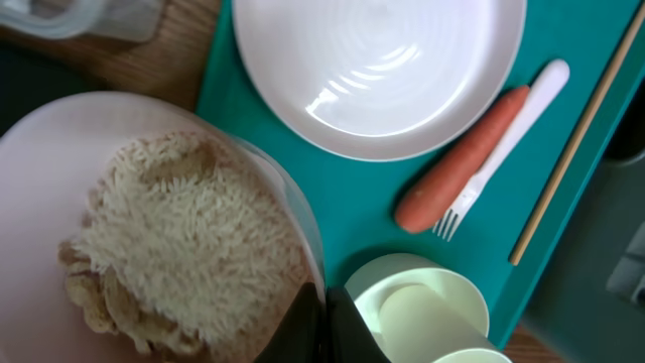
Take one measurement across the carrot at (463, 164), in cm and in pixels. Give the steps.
True size ≈ 12.4 cm
Edge pixels: (402, 227), (523, 104)
Size in pixels = √((523 − 402)² + (227 − 104)²) = 173 px
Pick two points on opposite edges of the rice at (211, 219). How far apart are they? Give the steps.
True size ≈ 6.1 cm
Edge pixels: (148, 311), (249, 165)
Size in pixels = √((249 − 148)² + (311 − 165)²) = 178 px
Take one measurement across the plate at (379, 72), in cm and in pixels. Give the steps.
True size ≈ 16.7 cm
Edge pixels: (253, 80), (504, 80)
Size in pixels = 504 − 253 = 251 px
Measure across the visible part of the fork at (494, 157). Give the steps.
True size ≈ 15.8 cm
Edge pixels: (437, 235), (565, 62)
Size in pixels = √((565 − 437)² + (235 − 62)²) = 215 px
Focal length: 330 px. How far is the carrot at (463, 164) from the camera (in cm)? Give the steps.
Distance from the camera = focal length × true size / size in pixels = 330 × 12.4 / 173 = 23.7 cm
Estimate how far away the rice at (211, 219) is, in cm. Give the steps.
Distance from the camera = focal length × true size / size in pixels = 330 × 6.1 / 178 = 11.3 cm
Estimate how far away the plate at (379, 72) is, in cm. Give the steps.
Distance from the camera = focal length × true size / size in pixels = 330 × 16.7 / 251 = 22.0 cm
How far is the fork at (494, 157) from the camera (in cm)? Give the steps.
Distance from the camera = focal length × true size / size in pixels = 330 × 15.8 / 215 = 24.3 cm
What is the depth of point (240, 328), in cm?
11.1
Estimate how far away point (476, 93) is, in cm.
22.6
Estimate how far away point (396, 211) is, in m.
0.248
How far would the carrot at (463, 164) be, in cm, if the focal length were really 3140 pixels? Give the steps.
Distance from the camera = focal length × true size / size in pixels = 3140 × 12.4 / 173 = 225.1 cm
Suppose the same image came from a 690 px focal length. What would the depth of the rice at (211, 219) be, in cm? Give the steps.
Distance from the camera = focal length × true size / size in pixels = 690 × 6.1 / 178 = 23.6 cm
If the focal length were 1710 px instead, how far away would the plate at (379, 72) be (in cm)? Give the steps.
Distance from the camera = focal length × true size / size in pixels = 1710 × 16.7 / 251 = 113.8 cm
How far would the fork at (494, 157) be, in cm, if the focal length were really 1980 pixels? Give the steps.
Distance from the camera = focal length × true size / size in pixels = 1980 × 15.8 / 215 = 145.5 cm
